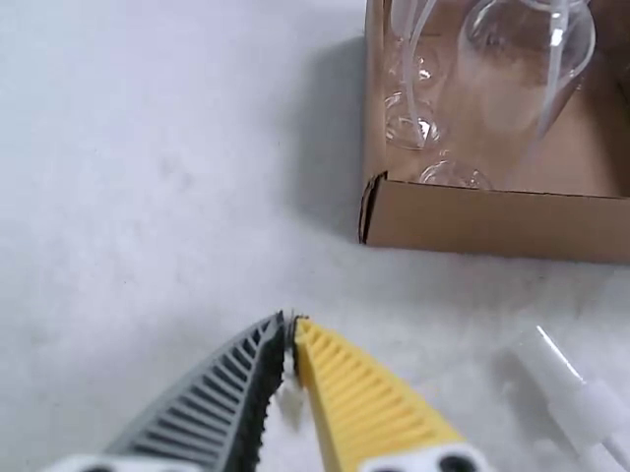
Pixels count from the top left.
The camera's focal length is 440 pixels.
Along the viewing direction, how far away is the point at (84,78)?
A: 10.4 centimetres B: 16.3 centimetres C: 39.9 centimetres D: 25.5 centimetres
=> D
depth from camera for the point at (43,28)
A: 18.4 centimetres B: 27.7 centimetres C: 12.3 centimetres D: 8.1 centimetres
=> B
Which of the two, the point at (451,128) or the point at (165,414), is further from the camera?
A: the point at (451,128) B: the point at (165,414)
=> A
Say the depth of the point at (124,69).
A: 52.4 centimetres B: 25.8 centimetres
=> B
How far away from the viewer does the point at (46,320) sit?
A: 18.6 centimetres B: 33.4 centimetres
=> A
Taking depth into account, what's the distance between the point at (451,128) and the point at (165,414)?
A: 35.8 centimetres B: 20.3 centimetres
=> B
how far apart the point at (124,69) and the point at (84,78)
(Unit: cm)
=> 2.3 centimetres
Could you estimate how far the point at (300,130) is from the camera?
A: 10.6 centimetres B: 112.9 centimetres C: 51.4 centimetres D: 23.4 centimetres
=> D
